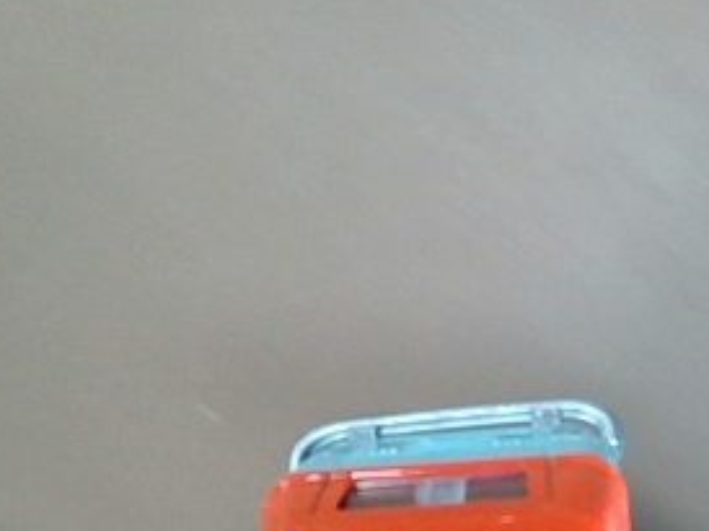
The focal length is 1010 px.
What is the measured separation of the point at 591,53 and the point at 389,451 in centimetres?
24.4

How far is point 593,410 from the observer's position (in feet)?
1.017

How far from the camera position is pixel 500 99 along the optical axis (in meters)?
0.353

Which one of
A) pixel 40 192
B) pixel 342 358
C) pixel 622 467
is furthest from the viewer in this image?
pixel 40 192

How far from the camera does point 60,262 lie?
389mm

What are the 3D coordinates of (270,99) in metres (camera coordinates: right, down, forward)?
(-0.027, -0.057, 0.373)

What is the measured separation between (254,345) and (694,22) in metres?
0.190

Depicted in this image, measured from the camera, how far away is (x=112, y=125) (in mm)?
387

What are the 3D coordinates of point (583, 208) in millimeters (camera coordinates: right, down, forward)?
(79, -20, 344)

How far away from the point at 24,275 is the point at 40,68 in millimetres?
74

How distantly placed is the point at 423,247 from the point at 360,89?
5.9 cm

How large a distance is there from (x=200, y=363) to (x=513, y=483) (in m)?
0.264

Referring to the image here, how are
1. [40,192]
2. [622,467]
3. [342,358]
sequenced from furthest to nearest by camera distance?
1. [40,192]
2. [342,358]
3. [622,467]

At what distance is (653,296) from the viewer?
33.6cm

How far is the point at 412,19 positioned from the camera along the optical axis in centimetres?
36.2

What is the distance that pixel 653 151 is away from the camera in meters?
0.339

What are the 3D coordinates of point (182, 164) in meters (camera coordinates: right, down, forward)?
(-0.059, -0.034, 0.380)

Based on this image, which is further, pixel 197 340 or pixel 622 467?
pixel 197 340

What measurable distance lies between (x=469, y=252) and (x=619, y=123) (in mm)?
68

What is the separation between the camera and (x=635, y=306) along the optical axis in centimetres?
33.7

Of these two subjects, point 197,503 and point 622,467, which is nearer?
point 622,467

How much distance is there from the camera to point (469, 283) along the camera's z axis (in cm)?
35.2
